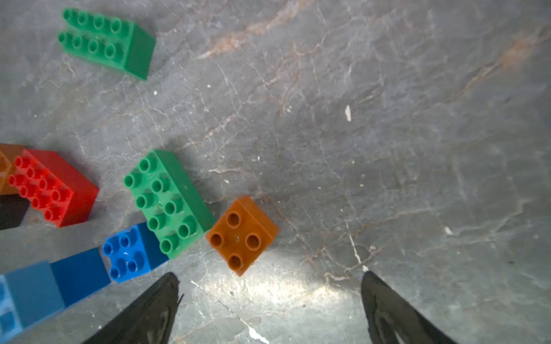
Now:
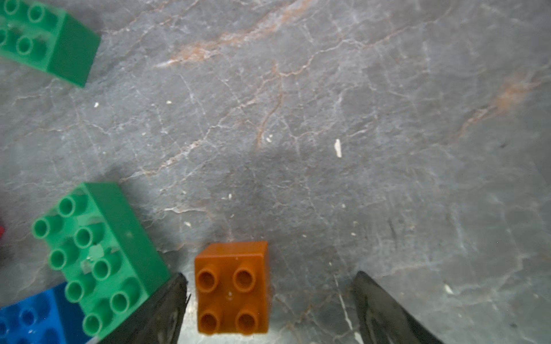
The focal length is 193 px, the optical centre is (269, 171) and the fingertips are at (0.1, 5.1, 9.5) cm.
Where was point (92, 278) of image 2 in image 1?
[163, 216]
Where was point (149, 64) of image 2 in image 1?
[192, 57]
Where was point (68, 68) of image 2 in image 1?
[136, 65]
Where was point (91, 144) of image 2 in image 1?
[153, 123]
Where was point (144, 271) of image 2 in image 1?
[198, 212]
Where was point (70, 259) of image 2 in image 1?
[148, 202]
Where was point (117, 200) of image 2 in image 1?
[175, 163]
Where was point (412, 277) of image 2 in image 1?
[414, 220]
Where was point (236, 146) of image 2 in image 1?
[262, 118]
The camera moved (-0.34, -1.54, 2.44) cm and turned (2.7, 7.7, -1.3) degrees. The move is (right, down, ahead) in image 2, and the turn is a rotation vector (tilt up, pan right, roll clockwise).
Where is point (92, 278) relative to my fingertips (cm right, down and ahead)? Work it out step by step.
Match in image 1: (163, 216)
Lens distortion: small
Without the rotation = (163, 216) rotated by (-2.7, -7.7, 1.3) degrees = (123, 227)
Parallax in y = 227 - 278 = -51 px
Pixels from centre = 227 - 171 = 56 px
Depth = (focal length · move down - pixels from centre · move ahead) / parallax = (193 · (-1.54) - 56 · 2.44) / (-51) = (-297.22 - 136.64) / (-51) = -433.86 / (-51) = 8.5 cm
Right of the camera ≈ -7.9 cm
Down from the camera ≈ 4.4 cm
Offset = (right, down, depth) - fingertips = (-7.9, 4.4, 8.5) - (0.1, 5.1, 9.5) = (-8.0, -0.7, -1.0) cm
Is that point where the fingertips would close? no
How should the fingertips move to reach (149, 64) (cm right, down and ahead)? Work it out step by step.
Match in image 1: (192, 57)
Lens distortion: small
Without the rotation = (192, 57) rotated by (-2.7, -7.7, 1.3) degrees = (165, 60)
Parallax in x = 165 - 149 = 16 px
Pixels from centre = 165 - 269 = -104 px
Depth = (focal length · move right - pixels from centre · move ahead) / parallax = (193 · (-0.34) - (-104) · 2.44) / 16 = (-65.62 - (-253.76)) / 16 = 188.14 / 16 = 11.8 cm
Right of the camera ≈ -7.4 cm
Down from the camera ≈ -6.1 cm
Offset = (right, down, depth) - fingertips = (-7.4, -6.1, 11.8) - (0.1, 5.1, 9.5) = (-7.5, -11.2, 2.3) cm
Is that point where the fingertips would close? no
